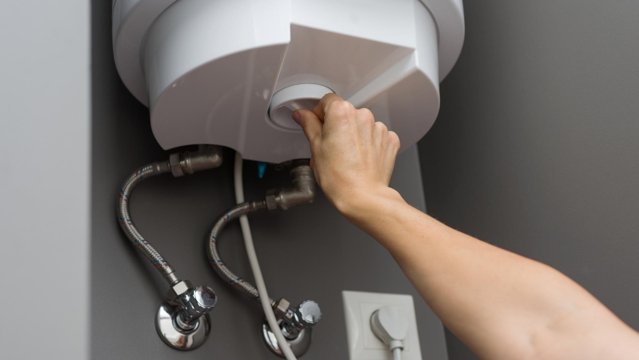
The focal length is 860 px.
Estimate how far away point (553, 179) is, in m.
0.961
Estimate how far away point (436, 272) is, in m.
0.670
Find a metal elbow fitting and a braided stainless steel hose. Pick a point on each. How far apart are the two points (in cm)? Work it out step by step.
Metal elbow fitting: pixel (195, 160), depth ≈ 93.5 cm
Braided stainless steel hose: pixel (133, 229), depth ≈ 88.9 cm
Gap across the image ≈ 9.2 cm
Depth gap = 93.5 − 88.9 = 4.6 cm
Straight-line distance = √(gap across the image² + depth gap²) = √(9.2² + 4.6²) = 10.3 cm
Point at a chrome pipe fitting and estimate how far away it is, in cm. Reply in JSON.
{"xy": [186, 315], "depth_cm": 89.3}
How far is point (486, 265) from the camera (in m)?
0.661
